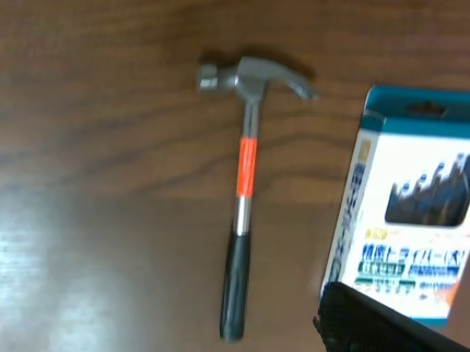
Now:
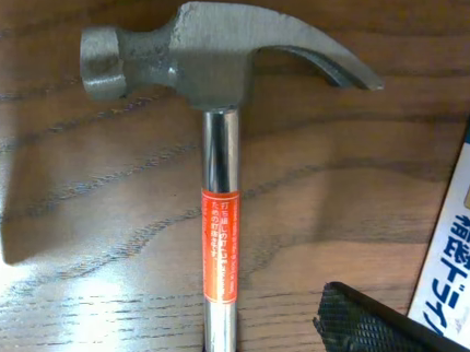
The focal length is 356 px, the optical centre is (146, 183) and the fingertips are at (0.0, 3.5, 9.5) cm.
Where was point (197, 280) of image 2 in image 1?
[231, 191]
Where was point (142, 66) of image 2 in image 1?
[224, 79]
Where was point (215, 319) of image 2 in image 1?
[241, 206]
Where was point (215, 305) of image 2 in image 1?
[242, 197]
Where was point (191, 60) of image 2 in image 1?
[244, 79]
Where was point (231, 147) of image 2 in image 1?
[255, 118]
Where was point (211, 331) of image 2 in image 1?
[238, 215]
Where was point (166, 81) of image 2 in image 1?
[233, 86]
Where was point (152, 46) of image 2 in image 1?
[229, 72]
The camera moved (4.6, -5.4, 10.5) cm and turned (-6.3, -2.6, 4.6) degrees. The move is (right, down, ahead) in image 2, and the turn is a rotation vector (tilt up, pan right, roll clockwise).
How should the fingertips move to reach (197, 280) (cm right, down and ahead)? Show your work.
Same point in image 1: (231, 191)
Lens distortion: small
Corrected for the turn = (231, 191) rotated by (6.3, 2.6, -4.6) degrees = (248, 144)
Disparity in y = 144 - 280 = -136 px
Pixels from centre = 144 - 183 = -39 px
Depth = (focal length * move down - pixels from centre * move ahead) / disparity = (356 * (-5.4) - (-39) * 10.5) / (-136) = (-1922.4 - (-409.5)) / (-136) = -1512.9 / (-136) = 11.1 cm
Right of the camera = (x - centre x) * depth / focal length = (197 - 146) * 11.1 / 356 = 1.6 cm
Down from the camera = (y - centre y) * depth / focal length = (280 - 183) * 11.1 / 356 = 3.0 cm
From the fingertips = (right, down, depth) - fingertips = (1.6, 3.0, 11.1) - (0.0, 3.5, 9.5) = (1.6, -0.5, 1.6) cm
Would the fingertips close on that exact spot? no
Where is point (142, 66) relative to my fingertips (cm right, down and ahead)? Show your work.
Same point in image 1: (224, 79)
Lens distortion: small
Corrected for the turn = (224, 79) rotated by (6.3, 2.6, -4.6) degrees = (234, 27)
Disparity in x = 234 - 142 = 92 px
Pixels from centre = 234 - 146 = 88 px
Depth = (focal length * move right - pixels from centre * move ahead) / disparity = (356 * 4.6 - 88 * 10.5) / 92 = (1637.6 - 924) / 92 = 713.6 / 92 = 7.8 cm
Right of the camera = (x - centre x) * depth / focal length = (142 - 146) * 7.8 / 356 = -0.1 cm
Down from the camera = (y - centre y) * depth / focal length = (66 - 183) * 7.8 / 356 = -2.6 cm
From the fingertips = (right, down, depth) - fingertips = (-0.1, -2.6, 7.8) - (0.0, 3.5, 9.5) = (-0.1, -6.1, -1.7) cm
Would the fingertips close on that exact spot? no
